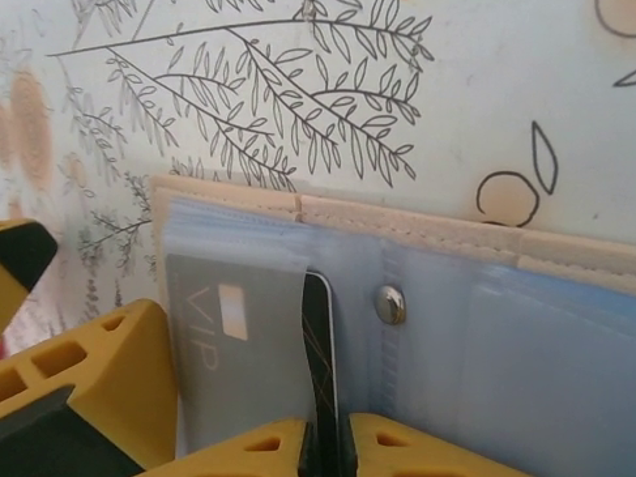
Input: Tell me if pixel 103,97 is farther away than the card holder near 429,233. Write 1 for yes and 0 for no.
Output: 1
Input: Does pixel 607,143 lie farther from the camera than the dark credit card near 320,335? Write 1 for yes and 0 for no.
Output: 0
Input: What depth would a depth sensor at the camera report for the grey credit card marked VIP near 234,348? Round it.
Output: Roughly 11 cm.
